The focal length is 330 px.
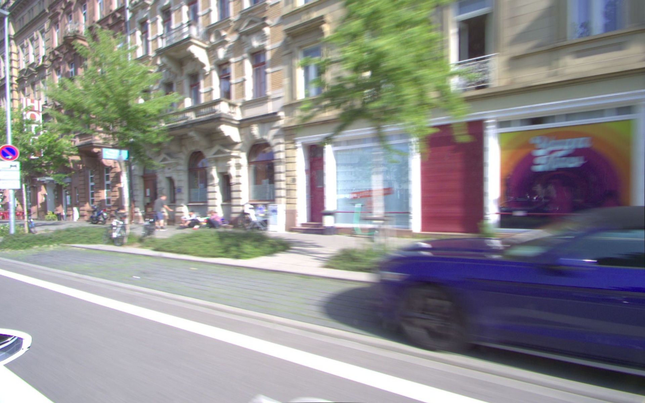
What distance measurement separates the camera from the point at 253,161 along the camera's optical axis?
15532mm

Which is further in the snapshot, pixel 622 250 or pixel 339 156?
pixel 339 156

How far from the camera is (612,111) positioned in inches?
336

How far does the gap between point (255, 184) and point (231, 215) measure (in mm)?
1842

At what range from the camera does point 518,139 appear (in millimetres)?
9705

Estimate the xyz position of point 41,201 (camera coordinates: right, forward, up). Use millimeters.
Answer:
(-24307, 28501, 531)

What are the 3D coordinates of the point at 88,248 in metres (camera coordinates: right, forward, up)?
(-8.03, 11.31, -1.36)

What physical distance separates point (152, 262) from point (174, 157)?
437 inches

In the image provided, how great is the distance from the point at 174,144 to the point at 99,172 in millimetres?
9523

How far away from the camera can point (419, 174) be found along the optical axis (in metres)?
11.2

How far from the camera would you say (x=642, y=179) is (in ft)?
27.0

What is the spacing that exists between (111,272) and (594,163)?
1240 centimetres

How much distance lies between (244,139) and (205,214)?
4.75m

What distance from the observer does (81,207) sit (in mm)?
24804

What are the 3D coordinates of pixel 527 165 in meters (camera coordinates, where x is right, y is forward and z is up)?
(5.95, 9.60, 1.19)

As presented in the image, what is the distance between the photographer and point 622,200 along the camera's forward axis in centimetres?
849

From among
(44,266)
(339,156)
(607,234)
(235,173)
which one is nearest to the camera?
(607,234)

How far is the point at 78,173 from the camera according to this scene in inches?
987

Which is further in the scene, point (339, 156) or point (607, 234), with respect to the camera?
point (339, 156)

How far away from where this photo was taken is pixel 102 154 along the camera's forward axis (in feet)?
69.8

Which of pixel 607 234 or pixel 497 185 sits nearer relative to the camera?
pixel 607 234

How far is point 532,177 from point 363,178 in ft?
17.8

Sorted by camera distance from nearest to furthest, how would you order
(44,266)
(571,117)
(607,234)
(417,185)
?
(607,234)
(44,266)
(571,117)
(417,185)
